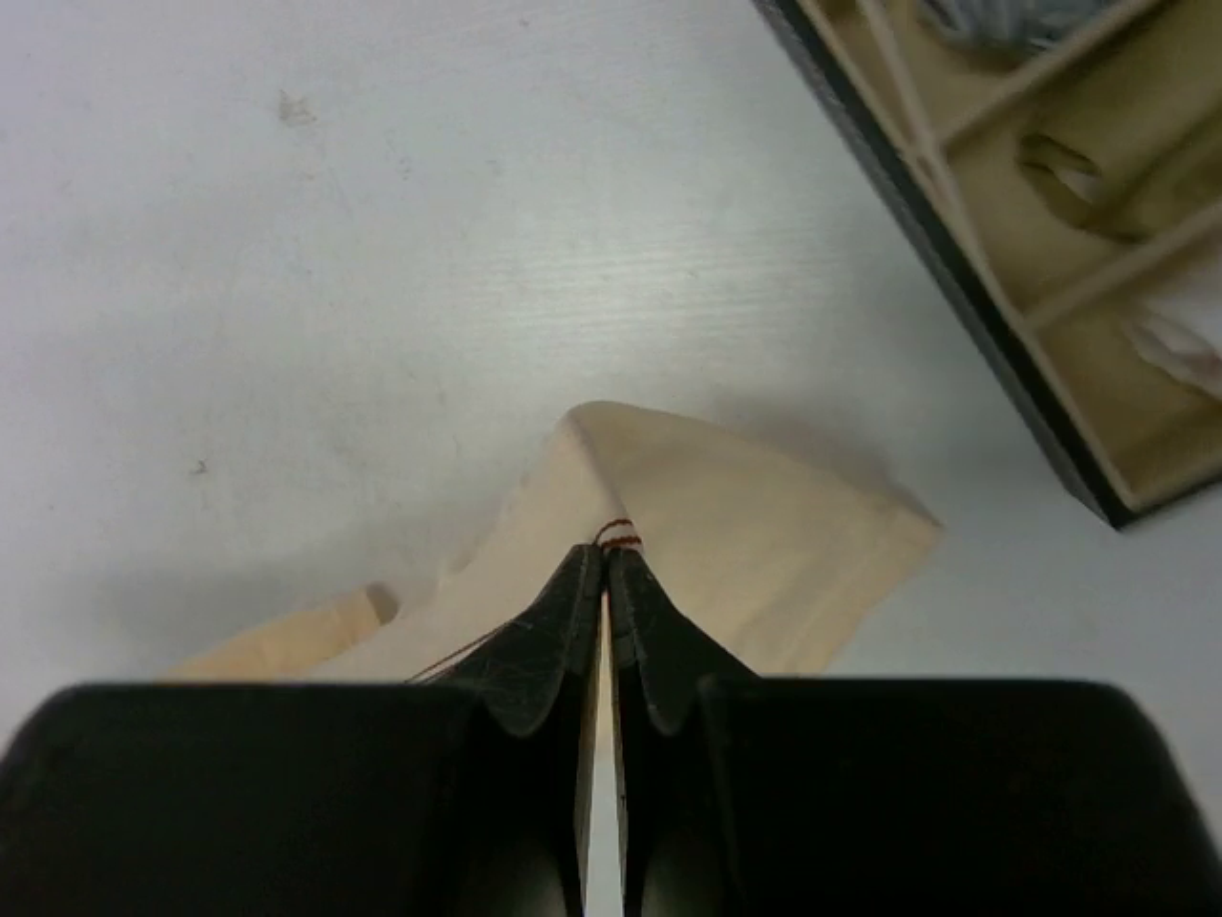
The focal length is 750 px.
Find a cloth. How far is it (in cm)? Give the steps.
Position in the image: (1121, 144)
Edges: (1119, 41), (1119, 237)
Size in the image = 237 - 41 = 196 px
Actual size ≈ 5.2 cm
Distance = focal length · actual size / size in the image = 750 · 5.2 / 196 = 19.9 cm
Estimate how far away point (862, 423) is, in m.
0.270
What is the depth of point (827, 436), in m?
0.274
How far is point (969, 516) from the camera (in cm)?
26.5
